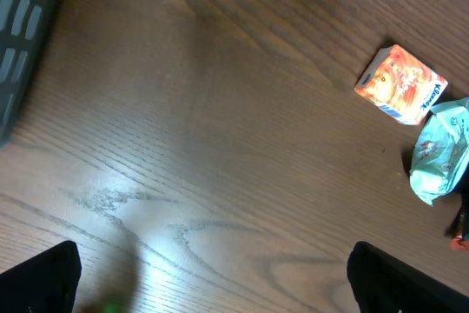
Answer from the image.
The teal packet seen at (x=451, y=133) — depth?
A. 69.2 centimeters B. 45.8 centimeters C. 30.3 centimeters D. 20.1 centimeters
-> C. 30.3 centimeters
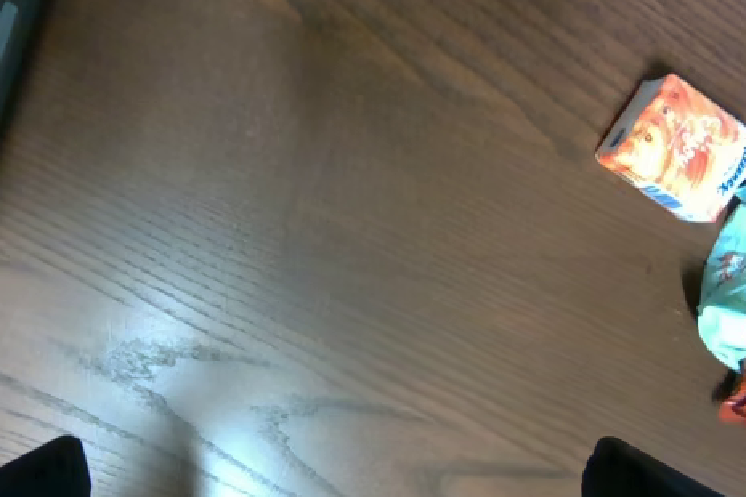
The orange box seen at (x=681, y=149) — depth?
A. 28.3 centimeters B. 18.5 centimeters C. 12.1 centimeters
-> A. 28.3 centimeters
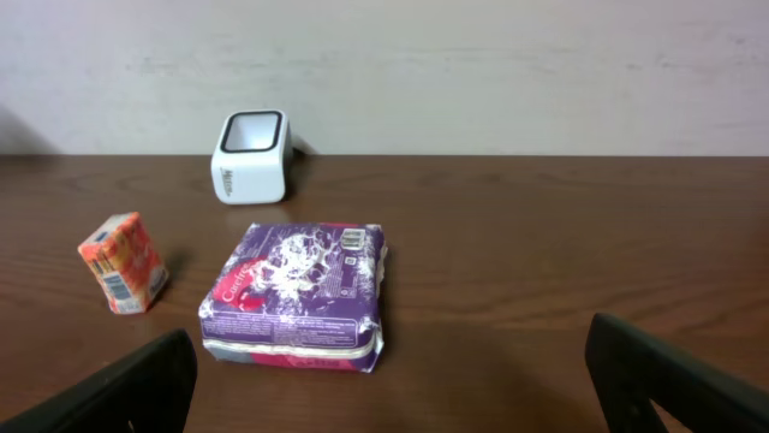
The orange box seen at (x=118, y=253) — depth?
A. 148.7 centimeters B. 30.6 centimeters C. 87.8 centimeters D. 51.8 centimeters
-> B. 30.6 centimeters
